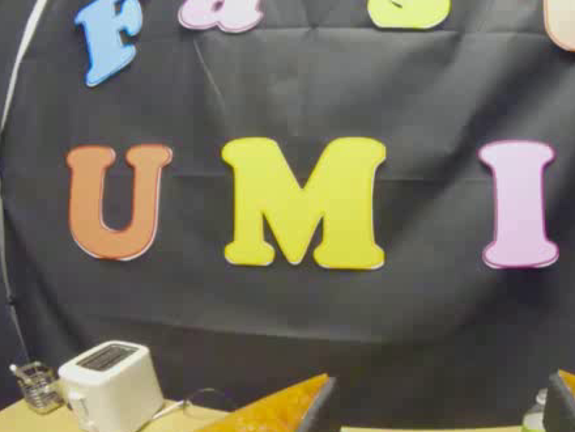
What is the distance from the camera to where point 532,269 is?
76.2 cm

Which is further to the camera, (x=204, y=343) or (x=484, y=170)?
(x=204, y=343)

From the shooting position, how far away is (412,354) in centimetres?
83.0

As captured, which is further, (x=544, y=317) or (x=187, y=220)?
(x=187, y=220)

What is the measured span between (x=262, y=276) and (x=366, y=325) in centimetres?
25.8

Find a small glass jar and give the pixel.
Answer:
(39,386)

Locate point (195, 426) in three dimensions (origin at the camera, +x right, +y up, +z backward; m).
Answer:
(-0.228, -0.471, -0.757)

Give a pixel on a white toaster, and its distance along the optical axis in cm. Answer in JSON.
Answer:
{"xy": [109, 389], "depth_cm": 66.5}

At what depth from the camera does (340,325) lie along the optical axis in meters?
0.872

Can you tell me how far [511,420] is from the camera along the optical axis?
30.17 inches

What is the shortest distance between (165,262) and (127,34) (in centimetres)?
65.6

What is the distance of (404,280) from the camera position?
83.8 cm

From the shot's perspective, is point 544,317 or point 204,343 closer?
point 544,317

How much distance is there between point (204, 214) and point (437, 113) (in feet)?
1.883

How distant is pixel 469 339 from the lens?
798mm

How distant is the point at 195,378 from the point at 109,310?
0.876ft

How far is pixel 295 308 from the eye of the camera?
35.49 inches

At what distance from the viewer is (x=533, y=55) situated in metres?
0.752

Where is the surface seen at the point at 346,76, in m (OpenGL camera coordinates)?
(0.115, 0.350, -0.882)
